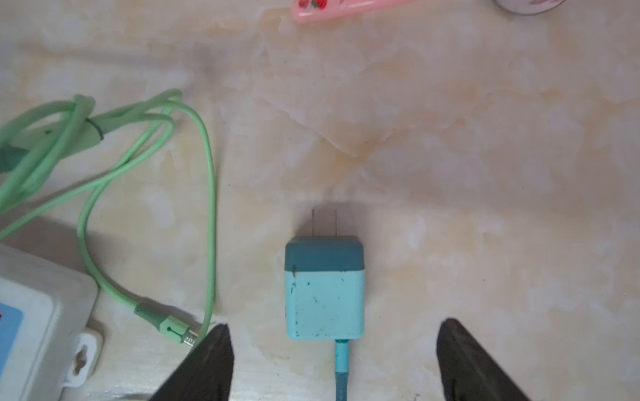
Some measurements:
depth to the surface at (14, 43): 8 inches
estimated depth of the surface at (308, 54): 7 inches
the surface at (586, 315) depth estimate: 7 inches
the surface at (393, 333) range from camera: 8 inches
3D distance between the surface at (14, 43) and the surface at (393, 333): 11 inches
